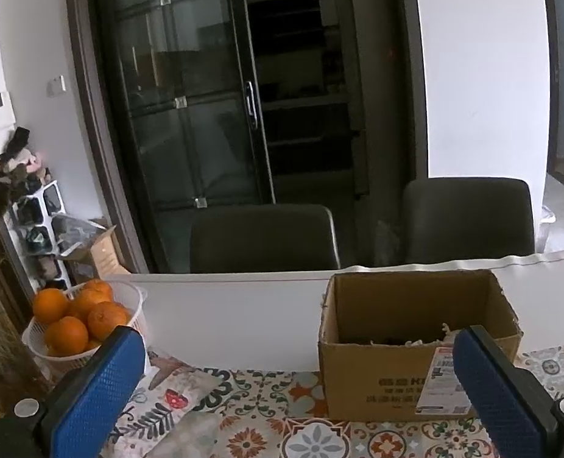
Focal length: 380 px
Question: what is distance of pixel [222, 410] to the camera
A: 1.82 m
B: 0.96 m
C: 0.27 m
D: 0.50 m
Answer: D

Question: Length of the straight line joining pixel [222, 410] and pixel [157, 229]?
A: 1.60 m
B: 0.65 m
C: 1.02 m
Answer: A

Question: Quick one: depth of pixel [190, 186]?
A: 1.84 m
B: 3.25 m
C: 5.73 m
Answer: A

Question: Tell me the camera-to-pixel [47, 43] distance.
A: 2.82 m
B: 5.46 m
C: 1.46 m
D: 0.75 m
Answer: C

